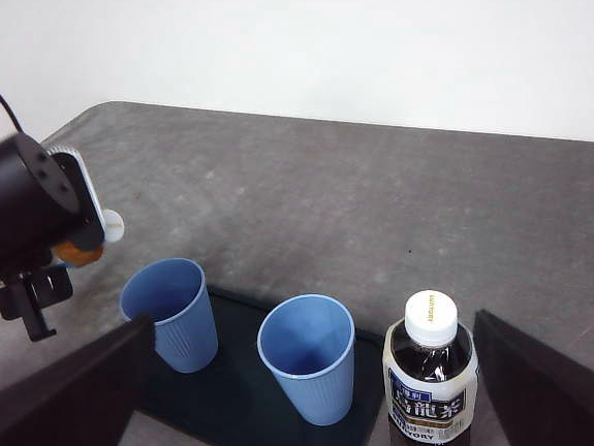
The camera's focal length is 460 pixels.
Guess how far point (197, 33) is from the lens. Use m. Approximately 0.85 meters.
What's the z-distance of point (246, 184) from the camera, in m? Approximately 0.75 meters.
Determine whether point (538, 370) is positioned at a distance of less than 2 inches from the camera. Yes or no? No.
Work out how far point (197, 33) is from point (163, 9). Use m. Approximately 0.07 meters.
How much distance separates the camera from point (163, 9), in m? Approximately 0.85 meters.
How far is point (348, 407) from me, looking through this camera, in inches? Approximately 17 inches.
